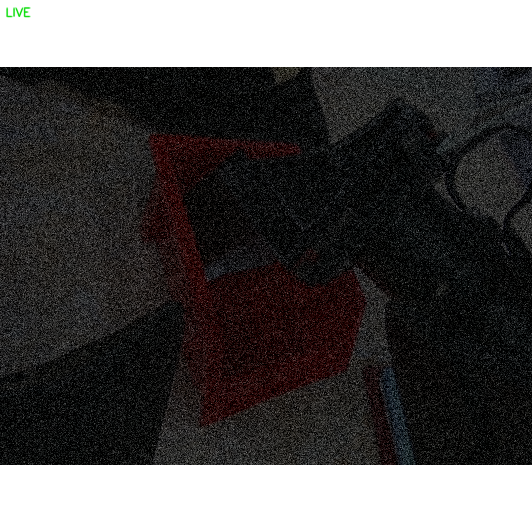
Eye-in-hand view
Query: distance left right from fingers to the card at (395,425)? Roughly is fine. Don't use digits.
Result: Right: ninety-six millimetres
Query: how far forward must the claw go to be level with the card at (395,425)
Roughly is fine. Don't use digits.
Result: Eleven millimetres
